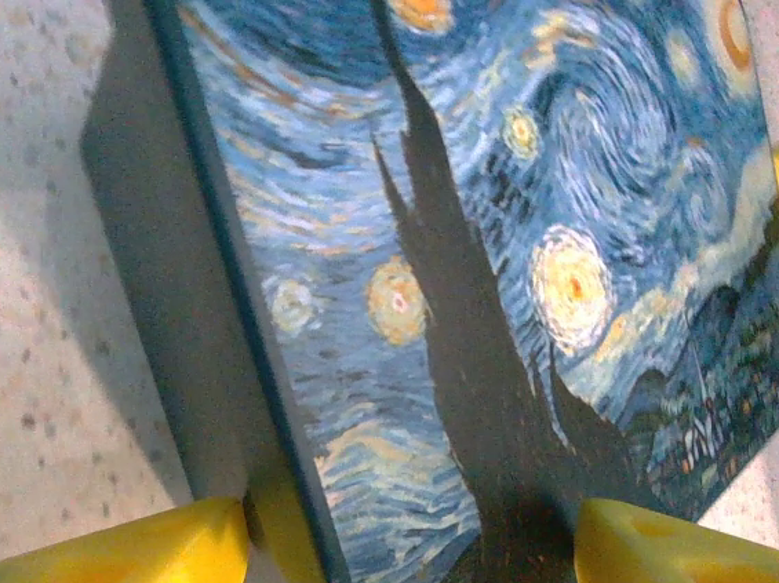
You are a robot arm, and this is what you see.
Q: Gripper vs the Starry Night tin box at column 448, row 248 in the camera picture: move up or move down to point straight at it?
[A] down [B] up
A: B
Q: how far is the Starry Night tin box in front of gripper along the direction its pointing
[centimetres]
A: 0.9 cm
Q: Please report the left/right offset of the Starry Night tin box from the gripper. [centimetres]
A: right by 0.6 cm
